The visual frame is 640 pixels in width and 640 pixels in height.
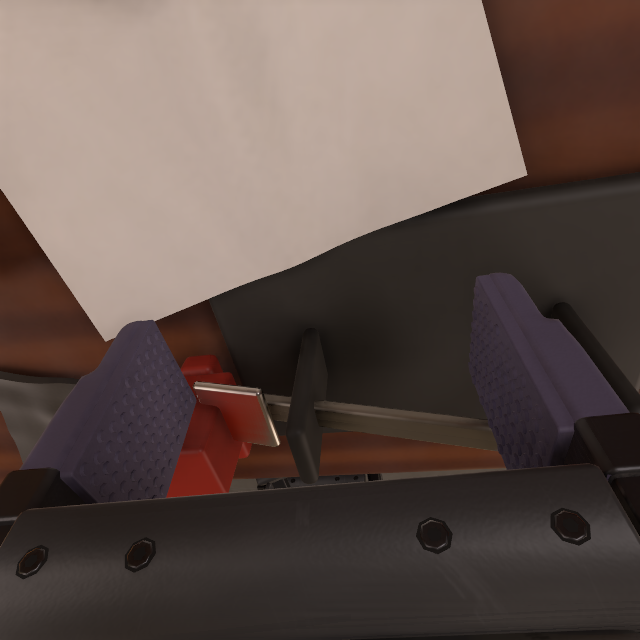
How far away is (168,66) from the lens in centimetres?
12.9

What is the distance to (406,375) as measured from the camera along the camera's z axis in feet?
0.640

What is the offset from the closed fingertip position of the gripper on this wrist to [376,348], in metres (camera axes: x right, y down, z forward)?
(0.026, 0.005, 0.056)

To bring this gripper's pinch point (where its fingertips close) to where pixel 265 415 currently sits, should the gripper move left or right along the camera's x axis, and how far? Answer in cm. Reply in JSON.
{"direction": "left", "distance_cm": 2.0}

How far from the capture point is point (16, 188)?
0.159m

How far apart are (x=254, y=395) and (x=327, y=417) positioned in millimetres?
29

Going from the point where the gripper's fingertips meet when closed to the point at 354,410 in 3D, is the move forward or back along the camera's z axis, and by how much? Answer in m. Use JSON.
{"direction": "forward", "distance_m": 0.018}

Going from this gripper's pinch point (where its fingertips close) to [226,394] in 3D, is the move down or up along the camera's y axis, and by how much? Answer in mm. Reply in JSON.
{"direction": "down", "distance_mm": 20}

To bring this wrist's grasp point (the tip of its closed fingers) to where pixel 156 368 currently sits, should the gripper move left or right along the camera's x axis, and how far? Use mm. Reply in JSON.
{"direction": "left", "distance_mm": 48}

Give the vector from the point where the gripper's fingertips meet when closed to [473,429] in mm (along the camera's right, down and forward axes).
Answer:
(51, 28, 4)

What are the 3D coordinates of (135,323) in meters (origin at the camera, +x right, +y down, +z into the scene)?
(-0.055, 0.001, 0.123)

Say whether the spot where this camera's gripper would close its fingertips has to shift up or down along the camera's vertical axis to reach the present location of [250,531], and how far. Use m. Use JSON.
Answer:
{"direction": "down", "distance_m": 0.024}

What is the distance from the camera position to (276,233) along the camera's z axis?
154 mm

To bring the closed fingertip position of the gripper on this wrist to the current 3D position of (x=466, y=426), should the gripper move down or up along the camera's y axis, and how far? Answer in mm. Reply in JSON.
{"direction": "down", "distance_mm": 27}

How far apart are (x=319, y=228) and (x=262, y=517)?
113 mm

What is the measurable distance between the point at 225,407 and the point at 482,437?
0.095 metres

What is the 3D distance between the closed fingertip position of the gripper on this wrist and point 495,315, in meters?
0.054

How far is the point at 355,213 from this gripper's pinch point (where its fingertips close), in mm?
53

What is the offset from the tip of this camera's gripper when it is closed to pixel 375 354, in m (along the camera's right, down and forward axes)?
(0.026, 0.008, 0.058)

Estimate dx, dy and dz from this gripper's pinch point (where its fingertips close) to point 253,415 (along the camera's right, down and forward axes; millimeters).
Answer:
(-25, 29, 29)
